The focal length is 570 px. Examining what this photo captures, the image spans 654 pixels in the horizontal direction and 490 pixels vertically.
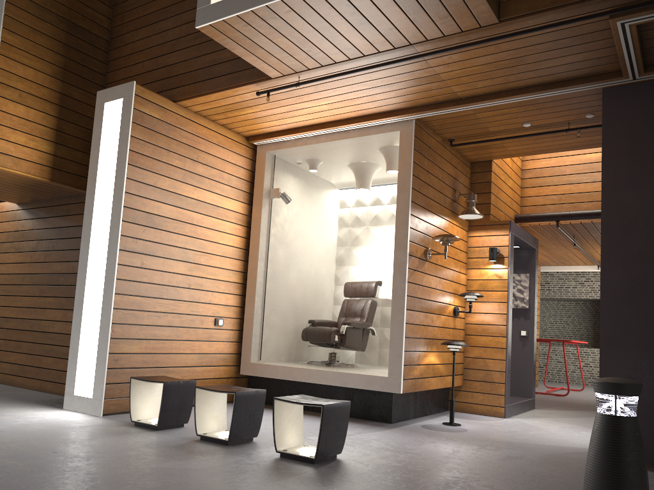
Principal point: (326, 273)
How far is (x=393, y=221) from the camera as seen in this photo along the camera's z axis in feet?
24.6

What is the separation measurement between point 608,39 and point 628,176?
3.80 ft

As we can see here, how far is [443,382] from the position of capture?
6.26 m

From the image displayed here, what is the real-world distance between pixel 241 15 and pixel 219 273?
9.56 feet

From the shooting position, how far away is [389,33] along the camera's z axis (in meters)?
4.15

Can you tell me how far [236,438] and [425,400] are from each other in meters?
2.78

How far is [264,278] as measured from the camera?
6.58 m

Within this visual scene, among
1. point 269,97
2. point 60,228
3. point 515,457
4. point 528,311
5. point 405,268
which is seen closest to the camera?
point 515,457

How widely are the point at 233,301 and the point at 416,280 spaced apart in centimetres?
211

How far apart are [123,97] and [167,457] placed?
344 cm

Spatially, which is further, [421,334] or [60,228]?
[60,228]

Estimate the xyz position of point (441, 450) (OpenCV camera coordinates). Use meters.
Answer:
(0.89, 1.38, 4.40)

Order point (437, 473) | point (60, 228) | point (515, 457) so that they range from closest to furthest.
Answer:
1. point (437, 473)
2. point (515, 457)
3. point (60, 228)

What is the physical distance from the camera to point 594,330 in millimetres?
14033

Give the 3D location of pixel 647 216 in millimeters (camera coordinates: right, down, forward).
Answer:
(2566, -454, 4531)

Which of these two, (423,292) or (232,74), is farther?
(423,292)

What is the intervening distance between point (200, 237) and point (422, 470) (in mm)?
3451

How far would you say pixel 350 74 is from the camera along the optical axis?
4851mm

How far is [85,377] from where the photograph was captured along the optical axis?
16.9 ft

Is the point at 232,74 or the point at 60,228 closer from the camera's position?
the point at 232,74

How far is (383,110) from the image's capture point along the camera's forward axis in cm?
556

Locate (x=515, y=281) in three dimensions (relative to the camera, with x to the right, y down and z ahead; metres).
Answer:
(2.60, 0.12, 7.82)

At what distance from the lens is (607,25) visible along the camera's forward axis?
388 cm
